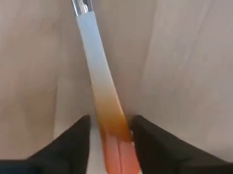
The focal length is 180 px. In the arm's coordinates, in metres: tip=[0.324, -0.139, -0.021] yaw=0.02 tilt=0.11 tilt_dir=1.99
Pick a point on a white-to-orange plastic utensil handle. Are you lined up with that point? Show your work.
White-to-orange plastic utensil handle: pixel (101, 93)
Where the gripper would land: (109, 128)
Gap right in the picture ≈ -0.005 m
Gap up in the picture ≈ 0.025 m
Picture right, in the arm's axes = (cos(yaw), sin(yaw)) = (cos(0.02), sin(0.02)) = (1.000, 0.020)
Picture up, in the arm's axes = (-sin(yaw), cos(yaw)) = (-0.020, 1.000)
Move = gap right × picture right + gap up × picture up = -0.005 × (1.000, 0.020) + 0.025 × (-0.020, 1.000) = (-0.005, 0.025) m
Goal = tip + move = (0.324, -0.139) + (-0.005, 0.025) = (0.319, -0.114) m
Length of the move = √((-0.005)² + 0.025²) = 0.025 m
Lined up (within 0.02 m)? 0.025 ≥ 0.02, so no
